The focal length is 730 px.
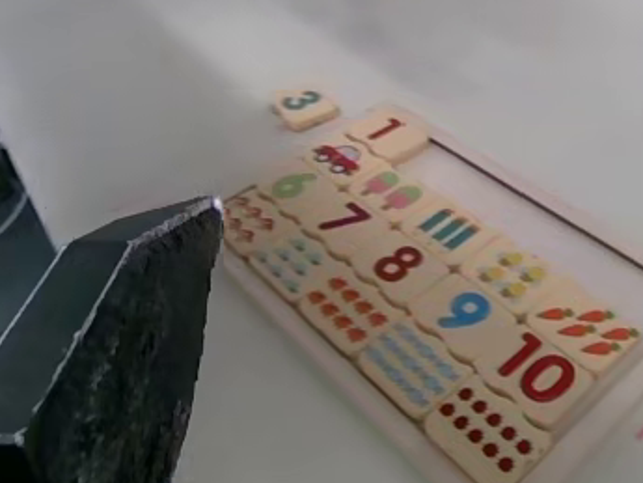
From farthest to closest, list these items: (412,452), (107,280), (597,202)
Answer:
(597,202), (412,452), (107,280)

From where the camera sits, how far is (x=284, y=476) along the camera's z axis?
0.791 ft

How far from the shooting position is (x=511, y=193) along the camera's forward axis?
31.7 centimetres

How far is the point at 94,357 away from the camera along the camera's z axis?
0.224 feet

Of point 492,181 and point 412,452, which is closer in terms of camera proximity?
point 412,452

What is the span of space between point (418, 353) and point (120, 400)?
0.20 metres

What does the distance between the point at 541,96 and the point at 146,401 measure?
333 mm

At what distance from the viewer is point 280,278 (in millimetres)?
299

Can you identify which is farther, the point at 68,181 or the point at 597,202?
the point at 68,181

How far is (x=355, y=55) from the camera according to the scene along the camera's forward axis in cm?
42.6

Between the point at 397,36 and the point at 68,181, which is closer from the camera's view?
the point at 68,181

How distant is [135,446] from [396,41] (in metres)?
0.39

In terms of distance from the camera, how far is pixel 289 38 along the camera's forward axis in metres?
0.45

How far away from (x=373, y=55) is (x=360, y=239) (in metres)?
0.16

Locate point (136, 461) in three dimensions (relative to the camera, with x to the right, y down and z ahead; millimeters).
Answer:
(-18, 22, 77)

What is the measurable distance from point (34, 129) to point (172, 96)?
0.08 m

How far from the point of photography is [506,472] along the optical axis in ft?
0.74

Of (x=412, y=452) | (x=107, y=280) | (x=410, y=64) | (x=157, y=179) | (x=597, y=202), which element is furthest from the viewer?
(x=410, y=64)

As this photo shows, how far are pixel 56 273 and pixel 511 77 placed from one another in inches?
13.80

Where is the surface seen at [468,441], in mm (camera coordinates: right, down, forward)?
(48, 64, 235)

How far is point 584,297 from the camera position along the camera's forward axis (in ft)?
0.88

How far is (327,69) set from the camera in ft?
1.37

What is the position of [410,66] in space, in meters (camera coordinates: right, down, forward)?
(0.052, -0.101, 0.409)
